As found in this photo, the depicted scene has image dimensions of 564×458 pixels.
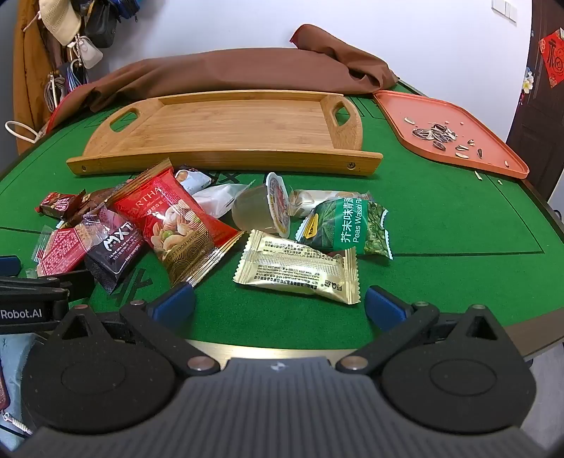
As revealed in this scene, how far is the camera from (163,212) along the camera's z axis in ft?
0.52

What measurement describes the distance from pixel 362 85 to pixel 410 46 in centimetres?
63.1

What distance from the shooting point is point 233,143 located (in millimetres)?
300

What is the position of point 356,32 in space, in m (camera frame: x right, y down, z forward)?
(0.312, -0.772, 0.817)

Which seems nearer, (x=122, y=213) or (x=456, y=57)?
(x=122, y=213)

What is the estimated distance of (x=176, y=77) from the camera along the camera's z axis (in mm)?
513

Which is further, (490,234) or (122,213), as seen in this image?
(490,234)

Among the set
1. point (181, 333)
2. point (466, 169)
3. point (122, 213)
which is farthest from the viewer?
point (466, 169)

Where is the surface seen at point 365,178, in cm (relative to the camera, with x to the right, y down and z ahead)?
(9.0, -4.8, 26.2)

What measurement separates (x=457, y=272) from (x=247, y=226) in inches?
6.58

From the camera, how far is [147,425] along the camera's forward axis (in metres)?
0.04

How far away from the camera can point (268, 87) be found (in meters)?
0.52

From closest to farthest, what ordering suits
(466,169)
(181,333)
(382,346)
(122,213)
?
(382,346) → (181,333) → (122,213) → (466,169)

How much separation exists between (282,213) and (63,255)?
0.18 m

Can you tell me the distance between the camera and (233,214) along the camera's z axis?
183mm

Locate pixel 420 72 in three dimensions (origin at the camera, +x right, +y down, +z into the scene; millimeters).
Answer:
(620, -666, 883)

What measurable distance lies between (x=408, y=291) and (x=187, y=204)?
0.529 feet

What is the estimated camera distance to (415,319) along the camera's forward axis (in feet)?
0.24

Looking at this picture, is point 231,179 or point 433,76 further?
point 433,76

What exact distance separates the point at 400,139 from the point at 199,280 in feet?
1.08

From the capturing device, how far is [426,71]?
87.7 centimetres

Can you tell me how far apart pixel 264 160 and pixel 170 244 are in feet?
0.45

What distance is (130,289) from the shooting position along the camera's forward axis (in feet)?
0.52
